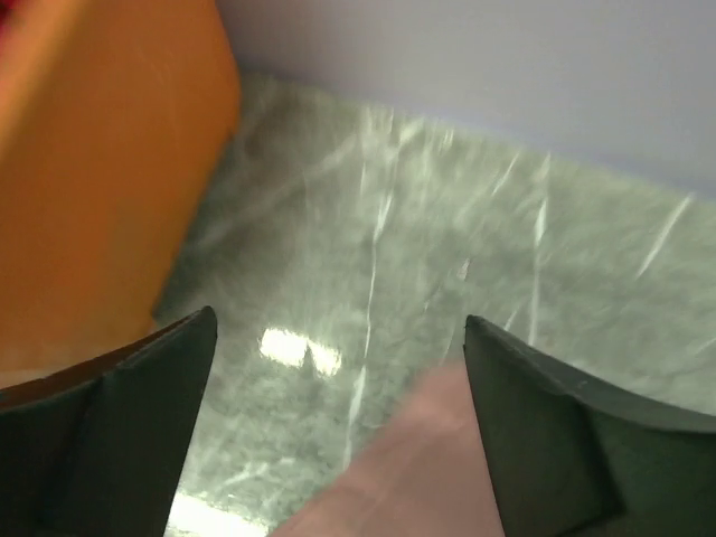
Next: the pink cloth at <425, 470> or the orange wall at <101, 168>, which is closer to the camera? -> the orange wall
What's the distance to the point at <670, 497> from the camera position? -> ~5.6 cm
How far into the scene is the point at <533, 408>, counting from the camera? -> ~9.1 cm
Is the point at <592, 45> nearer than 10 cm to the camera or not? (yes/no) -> no
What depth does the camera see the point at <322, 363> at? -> ~26.2 cm
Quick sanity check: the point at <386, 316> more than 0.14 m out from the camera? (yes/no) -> yes
